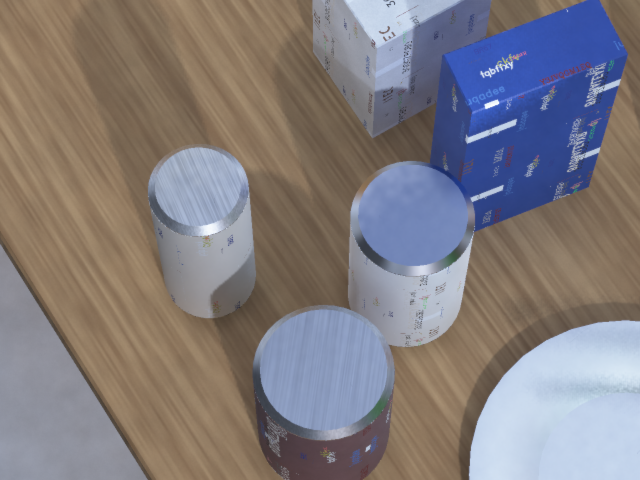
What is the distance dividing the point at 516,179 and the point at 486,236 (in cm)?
6.1

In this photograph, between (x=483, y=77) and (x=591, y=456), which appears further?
(x=591, y=456)

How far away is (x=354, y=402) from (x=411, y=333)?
0.364ft

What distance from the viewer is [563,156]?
1.169 m

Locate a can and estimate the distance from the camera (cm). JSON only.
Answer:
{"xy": [323, 394], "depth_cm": 107.1}

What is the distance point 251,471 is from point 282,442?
0.266 ft

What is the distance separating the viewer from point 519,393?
1.172 m

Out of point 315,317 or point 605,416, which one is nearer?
point 315,317

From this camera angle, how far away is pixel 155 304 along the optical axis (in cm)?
120.6

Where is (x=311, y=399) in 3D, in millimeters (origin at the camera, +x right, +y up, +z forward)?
(-4, -82, 1070)

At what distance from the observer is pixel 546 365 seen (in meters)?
1.178

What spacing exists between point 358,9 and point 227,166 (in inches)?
4.88

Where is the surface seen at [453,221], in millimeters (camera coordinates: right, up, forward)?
(70, 10, 1094)

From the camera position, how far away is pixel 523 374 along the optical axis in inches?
46.26

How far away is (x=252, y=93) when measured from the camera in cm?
125.7

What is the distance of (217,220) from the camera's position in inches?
42.56

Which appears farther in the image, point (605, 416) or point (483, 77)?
point (605, 416)

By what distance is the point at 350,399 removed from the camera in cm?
107.0
